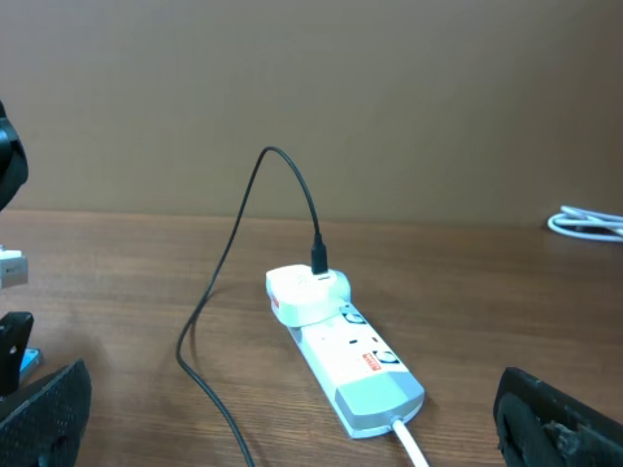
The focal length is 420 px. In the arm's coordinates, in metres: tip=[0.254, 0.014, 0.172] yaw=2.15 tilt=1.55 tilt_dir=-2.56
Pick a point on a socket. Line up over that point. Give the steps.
Socket: at (351, 363)
Spot straight below the gripper: below the picture
Offset right in the picture ≈ 0.044 m
Offset up in the picture ≈ 0.182 m
Picture right, in the arm's axes = (cos(yaw), sin(yaw)) = (cos(2.15), sin(2.15)) = (-0.547, 0.837)
Picture up, in the arm's axes = (-sin(yaw), cos(yaw)) = (-0.837, -0.547)
Move = offset right × picture right + offset up × picture up = 0.044 × (-0.547, 0.837) + 0.182 × (-0.837, -0.547) = (-0.176, -0.063) m
New position = tip + move = (0.254, 0.014) + (-0.176, -0.063) = (0.078, -0.049) m
Length of the move = √((-0.176)² + (-0.063)²) = 0.187 m
Already lined up (within 0.02 m)? 0.187 ≥ 0.02, so no
